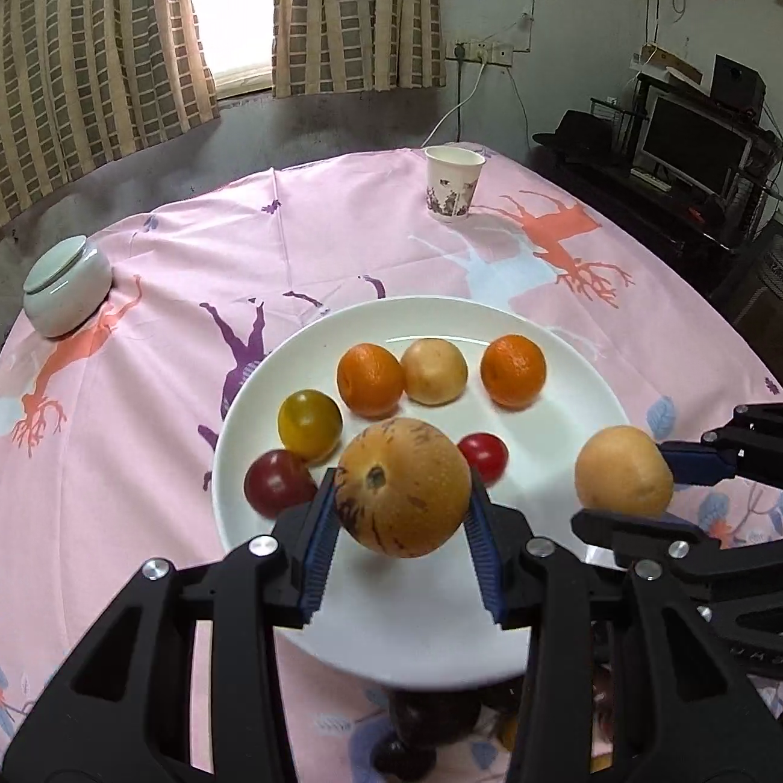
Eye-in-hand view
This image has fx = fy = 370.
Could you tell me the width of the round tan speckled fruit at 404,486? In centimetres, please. ~4.0 cm
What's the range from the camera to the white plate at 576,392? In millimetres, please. ~240 mm
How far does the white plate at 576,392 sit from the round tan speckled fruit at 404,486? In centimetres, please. ~19.1 cm
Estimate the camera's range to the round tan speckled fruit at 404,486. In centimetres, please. ~9.4 cm
